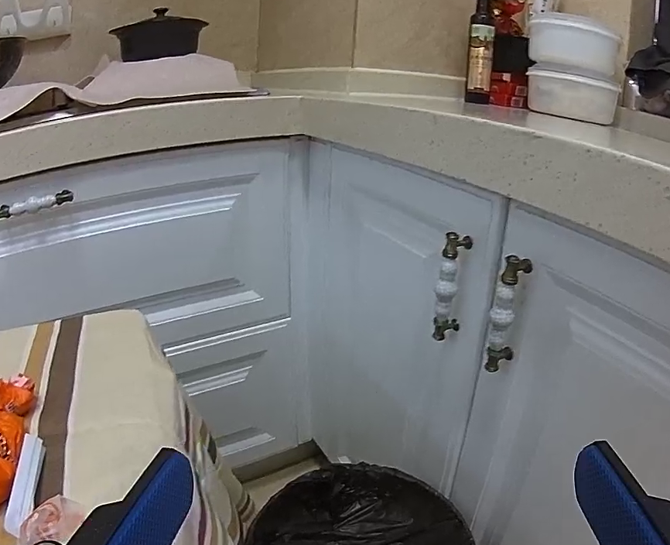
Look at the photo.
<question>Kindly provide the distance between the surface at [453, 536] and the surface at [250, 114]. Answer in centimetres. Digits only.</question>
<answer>61.6</answer>
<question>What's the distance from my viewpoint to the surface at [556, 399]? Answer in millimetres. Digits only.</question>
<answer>385</answer>
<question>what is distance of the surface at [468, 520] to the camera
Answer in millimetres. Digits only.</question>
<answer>533</answer>
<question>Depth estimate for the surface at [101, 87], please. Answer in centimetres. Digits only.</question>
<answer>65.8</answer>
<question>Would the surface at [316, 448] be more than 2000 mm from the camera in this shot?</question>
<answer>No.</answer>
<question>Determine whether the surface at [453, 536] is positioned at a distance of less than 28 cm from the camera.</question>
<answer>No.</answer>
